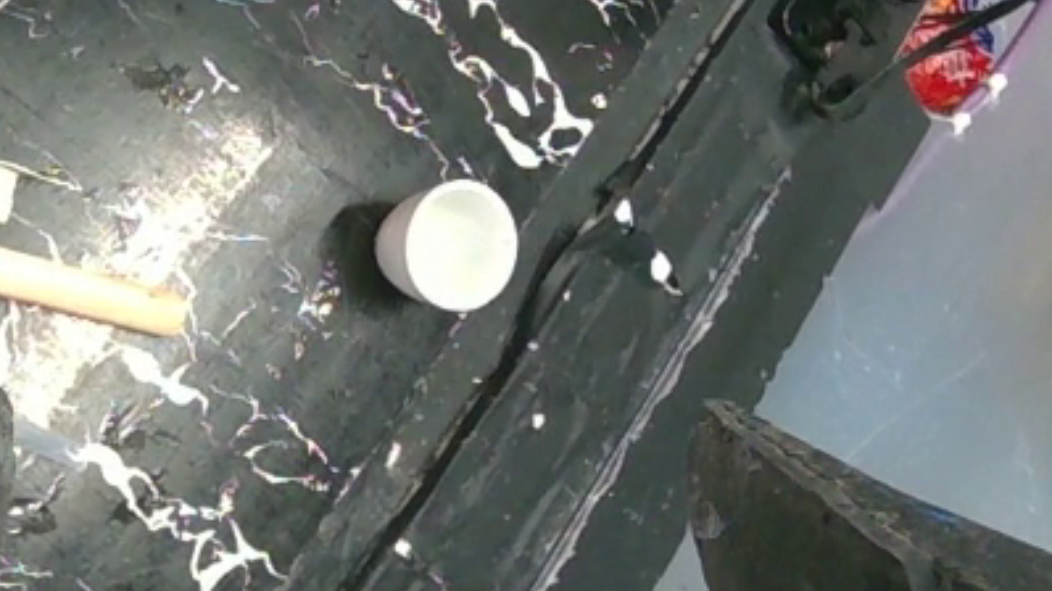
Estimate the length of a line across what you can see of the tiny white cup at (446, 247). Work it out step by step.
Actual span: about 4.4 cm
Opposite edges: (446, 183), (446, 310)
Span in pixels = 310 - 183 = 127 px
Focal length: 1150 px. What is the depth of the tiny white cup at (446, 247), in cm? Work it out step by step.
Depth = focal length * actual span / span in pixels = 1150 * 4.4 / 127 = 39.8 cm
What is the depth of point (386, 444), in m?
0.428
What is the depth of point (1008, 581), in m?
0.086
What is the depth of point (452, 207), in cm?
39.7
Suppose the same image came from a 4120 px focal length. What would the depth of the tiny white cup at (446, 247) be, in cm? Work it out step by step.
Depth = focal length * actual span / span in pixels = 4120 * 4.4 / 127 = 142.7 cm
